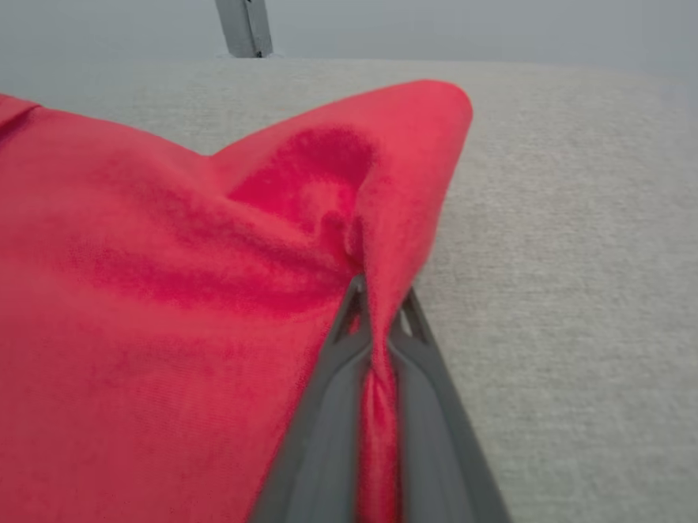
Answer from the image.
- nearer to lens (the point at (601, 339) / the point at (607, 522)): the point at (607, 522)
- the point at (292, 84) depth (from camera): 247 mm
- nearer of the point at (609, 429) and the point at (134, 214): the point at (609, 429)
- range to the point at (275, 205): 135 mm
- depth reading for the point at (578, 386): 117 mm
